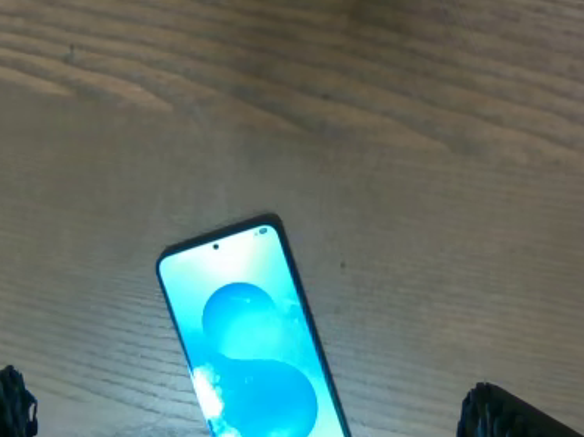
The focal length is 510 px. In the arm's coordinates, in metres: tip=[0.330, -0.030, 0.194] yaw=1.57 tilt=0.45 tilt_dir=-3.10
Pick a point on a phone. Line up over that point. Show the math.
Phone: pixel (235, 297)
Spot straight below the gripper: (249, 290)
Gap right in the picture: about -0.008 m
Gap up in the picture: about -0.004 m
Picture right, in the arm's axes = (cos(yaw), sin(yaw)) = (cos(1.57), sin(1.57)) = (0.001, 1.000)
Picture up, in the arm's axes = (-sin(yaw), cos(yaw)) = (-1.000, 0.001)
Move = gap right * picture right + gap up * picture up = -0.008 * (0.001, 1.000) + (-0.004) * (-1.000, 0.001) = (0.004, -0.008) m
Target = tip + move = (0.330, -0.030) + (0.004, -0.008) = (0.334, -0.038) m
Length of the move = sqrt(0.004^2 + (-0.008)^2) = 0.009 m
Lined up before moving (within 0.02 m)? 0.009 < 0.02, so yes
